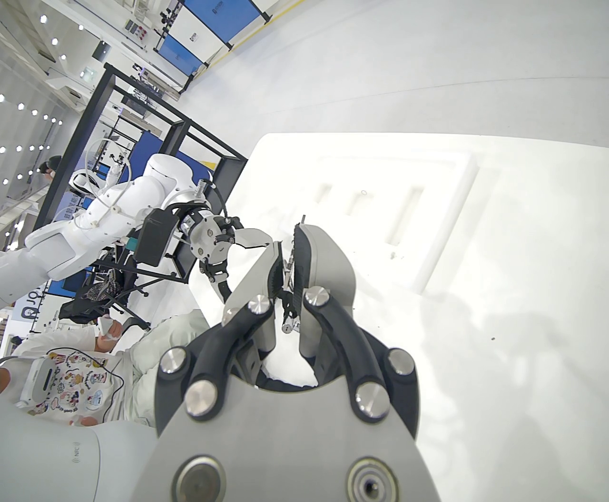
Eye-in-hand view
the spot at pixel (188, 308) depth: 182.9 cm.
camera depth of the spot at pixel (404, 18): 118.3 cm.
the spot at pixel (284, 23) camera distance: 216.4 cm.
